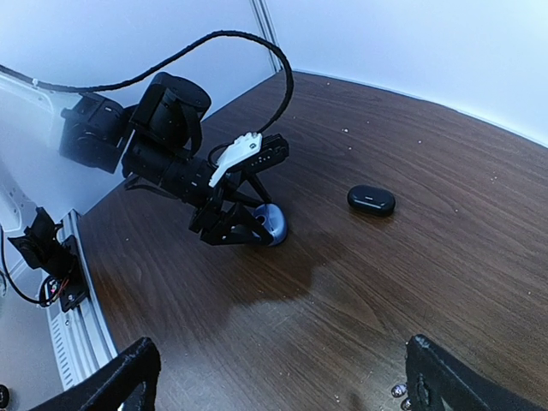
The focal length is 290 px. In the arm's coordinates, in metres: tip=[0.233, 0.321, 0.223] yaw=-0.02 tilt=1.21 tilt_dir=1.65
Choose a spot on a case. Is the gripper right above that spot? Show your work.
Case: at (274, 224)
Where the gripper would land: (341, 403)
Gap right in the picture ≈ -0.059 m
Gap up in the picture ≈ 0.226 m
Picture right, in the arm's axes = (cos(yaw), sin(yaw)) = (cos(-0.02), sin(-0.02)) = (1.000, -0.020)
Picture up, in the arm's axes = (-sin(yaw), cos(yaw)) = (0.020, 1.000)
Move = gap right * picture right + gap up * picture up = -0.059 * (1.000, -0.020) + 0.226 * (0.020, 1.000) = (-0.054, 0.227) m
New position = tip + move = (0.233, 0.321) + (-0.054, 0.227) = (0.179, 0.548) m
Distance to move = sqrt((-0.054)^2 + 0.227^2) = 0.233 m
Lined up (within 0.02 m)? 0.233 >= 0.02, so no
